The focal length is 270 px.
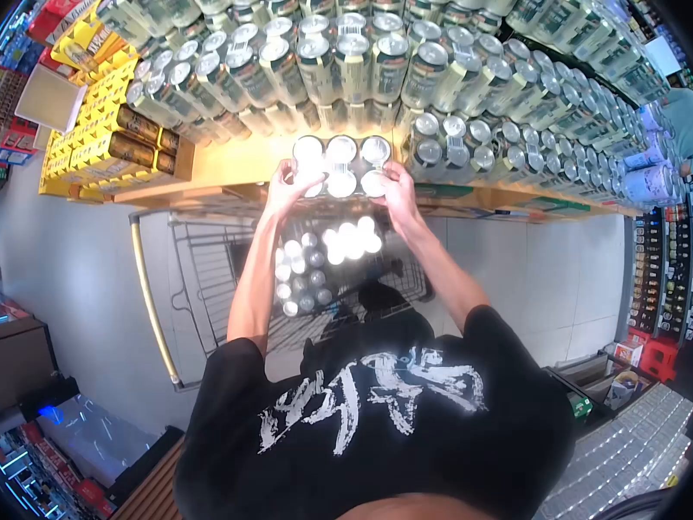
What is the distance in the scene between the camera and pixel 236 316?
1.351 feet

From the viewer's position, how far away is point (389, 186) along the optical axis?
44.3 cm

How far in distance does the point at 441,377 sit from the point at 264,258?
1.130 ft

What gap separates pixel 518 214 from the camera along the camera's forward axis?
108.9 centimetres

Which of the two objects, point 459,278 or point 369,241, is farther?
point 369,241

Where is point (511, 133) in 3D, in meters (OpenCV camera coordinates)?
(0.395, -0.297, 0.488)

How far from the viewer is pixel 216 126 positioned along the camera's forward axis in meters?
0.549

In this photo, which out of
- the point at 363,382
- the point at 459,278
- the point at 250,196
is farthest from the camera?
the point at 250,196

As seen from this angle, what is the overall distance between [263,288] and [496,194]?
95.1 centimetres

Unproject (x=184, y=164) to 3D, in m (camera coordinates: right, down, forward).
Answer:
(-0.460, -0.272, 0.619)

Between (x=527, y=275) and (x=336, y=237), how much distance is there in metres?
1.410

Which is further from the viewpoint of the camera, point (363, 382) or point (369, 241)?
point (369, 241)

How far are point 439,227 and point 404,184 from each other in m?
1.035

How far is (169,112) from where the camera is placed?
0.432m

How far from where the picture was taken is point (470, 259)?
1.575m

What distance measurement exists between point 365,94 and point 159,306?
1720 millimetres

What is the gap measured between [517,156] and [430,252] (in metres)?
0.354

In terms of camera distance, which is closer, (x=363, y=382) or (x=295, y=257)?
(x=363, y=382)

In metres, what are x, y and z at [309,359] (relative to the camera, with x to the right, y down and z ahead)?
(-0.086, 0.236, 0.598)

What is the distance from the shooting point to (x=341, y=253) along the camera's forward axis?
0.868m

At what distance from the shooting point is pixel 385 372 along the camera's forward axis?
37.1 cm

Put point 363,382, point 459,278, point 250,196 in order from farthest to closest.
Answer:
1. point 250,196
2. point 459,278
3. point 363,382

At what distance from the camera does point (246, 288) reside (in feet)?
1.383
